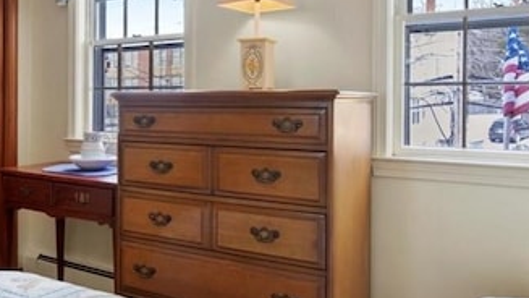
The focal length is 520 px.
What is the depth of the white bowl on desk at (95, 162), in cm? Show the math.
Endpoints: (69, 162), (116, 163)
Real size ~ 25.8 cm
Size in the image = sqrt((116 - 69)**2 + (163 - 162)**2) = 47 px
Distance = focal length * real size / size in the image = 520 * 25.8 / 47 = 285.4 cm
